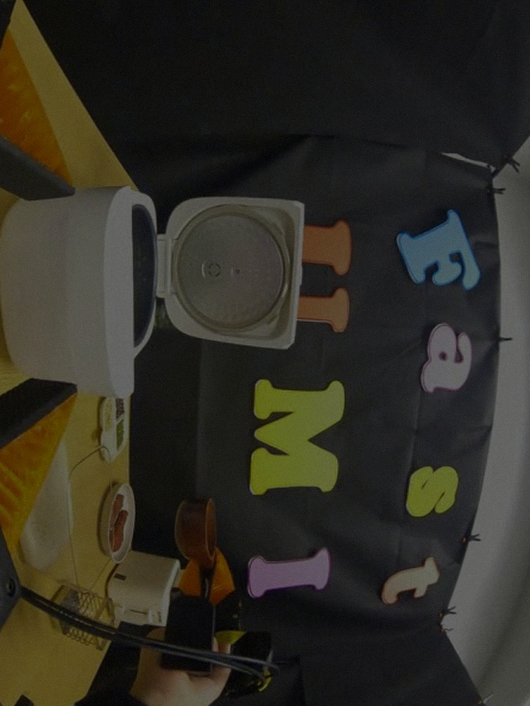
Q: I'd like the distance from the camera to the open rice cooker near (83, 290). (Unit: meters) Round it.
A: About 0.28 m.
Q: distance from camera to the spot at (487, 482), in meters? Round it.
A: About 1.12 m.
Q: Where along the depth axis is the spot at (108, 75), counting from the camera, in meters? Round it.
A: About 0.68 m.
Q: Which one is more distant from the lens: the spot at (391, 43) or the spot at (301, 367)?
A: The spot at (301, 367).
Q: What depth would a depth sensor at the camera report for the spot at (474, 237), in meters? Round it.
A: About 1.03 m.
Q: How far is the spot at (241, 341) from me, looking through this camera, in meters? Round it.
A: About 0.58 m.
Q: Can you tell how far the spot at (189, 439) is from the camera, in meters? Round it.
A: About 1.00 m.
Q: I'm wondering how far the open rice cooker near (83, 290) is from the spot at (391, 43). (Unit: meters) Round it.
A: About 0.89 m.
